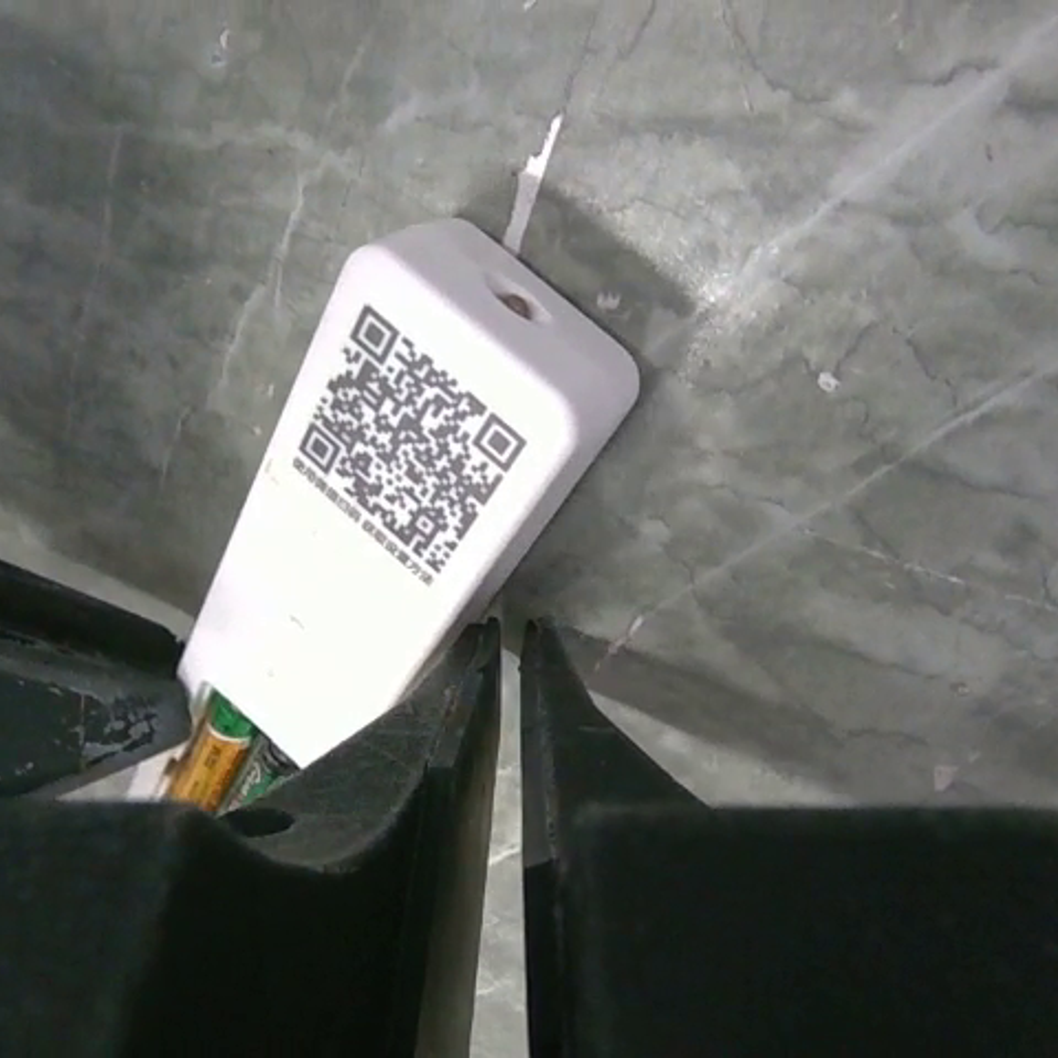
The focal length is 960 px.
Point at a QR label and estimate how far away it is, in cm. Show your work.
Location: (400, 468)
Edges: (327, 383), (479, 514)
Apparent size = √((479 - 327)² + (514 - 383)²) = 201 px
Real size ≈ 2.5 cm
Distance = focal length · real size / apparent size = 960 · 2.5 / 201 = 11.9 cm
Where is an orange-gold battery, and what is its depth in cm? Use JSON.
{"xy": [206, 763], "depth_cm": 17.4}
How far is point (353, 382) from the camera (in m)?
0.12
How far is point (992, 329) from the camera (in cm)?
10.3
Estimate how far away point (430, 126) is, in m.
0.12
